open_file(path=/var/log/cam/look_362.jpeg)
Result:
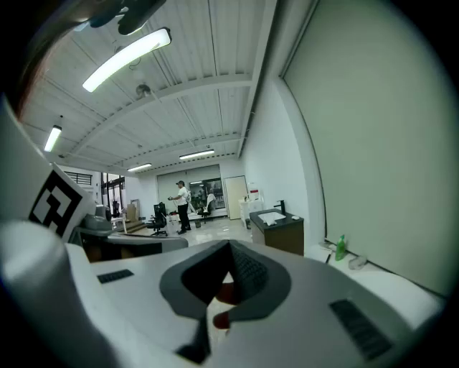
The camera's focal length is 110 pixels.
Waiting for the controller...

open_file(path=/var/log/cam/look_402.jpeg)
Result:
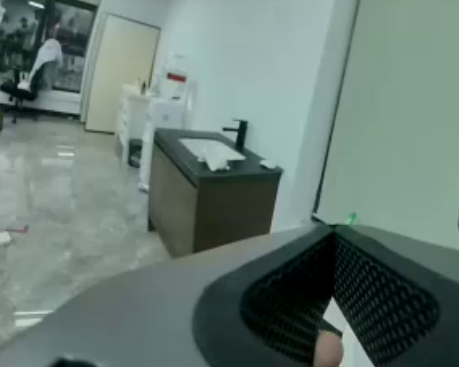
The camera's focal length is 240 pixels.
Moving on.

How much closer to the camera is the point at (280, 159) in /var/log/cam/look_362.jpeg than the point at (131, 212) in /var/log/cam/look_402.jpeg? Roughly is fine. 0.7 m
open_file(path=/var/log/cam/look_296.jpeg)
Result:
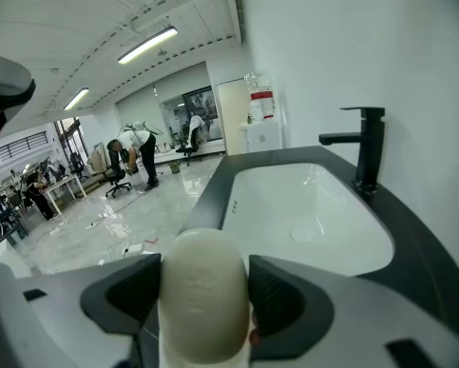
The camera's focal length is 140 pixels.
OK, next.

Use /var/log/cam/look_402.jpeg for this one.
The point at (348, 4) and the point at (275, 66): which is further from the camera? the point at (275, 66)
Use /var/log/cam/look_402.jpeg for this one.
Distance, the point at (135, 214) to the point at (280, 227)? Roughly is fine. 1.2 m
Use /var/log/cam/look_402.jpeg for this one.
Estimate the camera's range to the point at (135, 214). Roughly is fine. 2.0 m
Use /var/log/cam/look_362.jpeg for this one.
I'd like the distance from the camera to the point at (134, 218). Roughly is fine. 4.1 m
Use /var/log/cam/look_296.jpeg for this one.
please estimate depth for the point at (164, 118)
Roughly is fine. 3.6 m
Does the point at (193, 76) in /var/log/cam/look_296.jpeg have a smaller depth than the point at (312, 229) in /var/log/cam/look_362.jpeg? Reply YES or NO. NO
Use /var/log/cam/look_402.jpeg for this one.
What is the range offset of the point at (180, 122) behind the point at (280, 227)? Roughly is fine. 1.0 m
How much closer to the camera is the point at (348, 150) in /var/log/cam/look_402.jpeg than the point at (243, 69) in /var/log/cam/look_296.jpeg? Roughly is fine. 1.6 m
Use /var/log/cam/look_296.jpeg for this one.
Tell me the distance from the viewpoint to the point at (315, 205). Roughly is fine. 0.4 m
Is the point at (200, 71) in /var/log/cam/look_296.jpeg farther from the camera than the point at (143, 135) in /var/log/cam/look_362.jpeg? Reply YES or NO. YES
